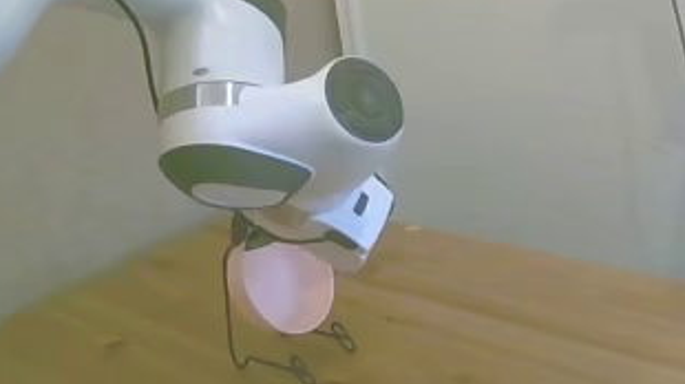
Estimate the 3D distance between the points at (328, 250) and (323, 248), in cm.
0.5
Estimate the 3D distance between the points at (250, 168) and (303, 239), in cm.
20.8
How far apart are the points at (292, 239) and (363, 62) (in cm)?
24.3
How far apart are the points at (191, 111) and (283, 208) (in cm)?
14.0
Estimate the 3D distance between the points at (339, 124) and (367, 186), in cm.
16.9
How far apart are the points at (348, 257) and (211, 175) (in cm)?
22.6
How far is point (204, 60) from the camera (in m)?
0.634
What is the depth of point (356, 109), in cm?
62.4
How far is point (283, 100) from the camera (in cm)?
62.1
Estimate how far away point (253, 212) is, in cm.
80.6
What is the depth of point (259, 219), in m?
0.811
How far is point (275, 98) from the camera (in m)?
0.622
